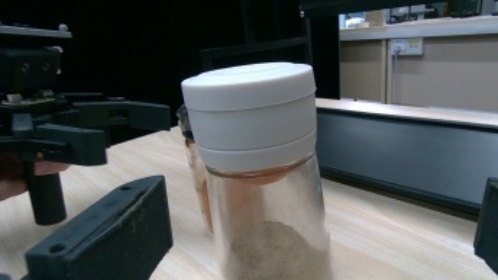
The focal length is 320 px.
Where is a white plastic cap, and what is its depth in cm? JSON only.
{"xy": [251, 115], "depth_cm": 12.1}
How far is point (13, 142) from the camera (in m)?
0.214
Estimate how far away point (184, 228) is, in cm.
29.3
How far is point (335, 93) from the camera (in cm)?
126.3
